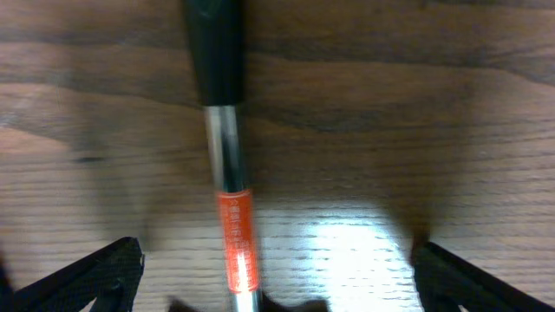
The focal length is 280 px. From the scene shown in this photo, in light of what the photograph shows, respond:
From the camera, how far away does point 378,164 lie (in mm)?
86

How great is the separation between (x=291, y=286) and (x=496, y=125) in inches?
3.35

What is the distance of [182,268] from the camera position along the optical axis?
10.4 cm

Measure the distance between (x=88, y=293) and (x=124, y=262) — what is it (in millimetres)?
16

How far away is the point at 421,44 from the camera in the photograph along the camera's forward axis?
7.4 cm

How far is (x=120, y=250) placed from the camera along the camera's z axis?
8.3cm

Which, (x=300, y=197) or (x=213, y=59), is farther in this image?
(x=300, y=197)

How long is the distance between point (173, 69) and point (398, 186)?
0.08 meters

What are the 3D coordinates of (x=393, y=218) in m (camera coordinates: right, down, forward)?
(0.037, 0.021, 0.092)

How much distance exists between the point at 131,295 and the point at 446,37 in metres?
0.12

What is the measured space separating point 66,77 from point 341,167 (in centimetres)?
8.7

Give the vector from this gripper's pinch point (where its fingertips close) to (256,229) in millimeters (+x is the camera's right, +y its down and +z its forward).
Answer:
(-7, -9, 1)

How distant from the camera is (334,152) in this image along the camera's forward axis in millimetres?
86

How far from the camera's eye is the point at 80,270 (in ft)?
0.23

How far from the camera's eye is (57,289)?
6.1 cm

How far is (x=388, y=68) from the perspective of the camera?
0.08 meters

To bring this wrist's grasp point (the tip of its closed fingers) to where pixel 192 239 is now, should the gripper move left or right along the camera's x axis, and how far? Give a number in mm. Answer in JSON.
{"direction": "left", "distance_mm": 30}

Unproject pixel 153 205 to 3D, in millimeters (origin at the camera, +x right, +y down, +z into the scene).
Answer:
(-43, 17, 96)

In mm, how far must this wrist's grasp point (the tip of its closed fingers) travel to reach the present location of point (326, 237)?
18

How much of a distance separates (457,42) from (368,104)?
0.03 meters

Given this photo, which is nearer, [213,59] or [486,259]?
[213,59]

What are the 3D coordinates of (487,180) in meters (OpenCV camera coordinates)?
(0.064, 0.008, 0.086)

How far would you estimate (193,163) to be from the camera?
9.0 centimetres

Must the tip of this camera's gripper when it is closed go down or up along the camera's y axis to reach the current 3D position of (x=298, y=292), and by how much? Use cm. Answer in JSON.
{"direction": "down", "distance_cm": 1.7}
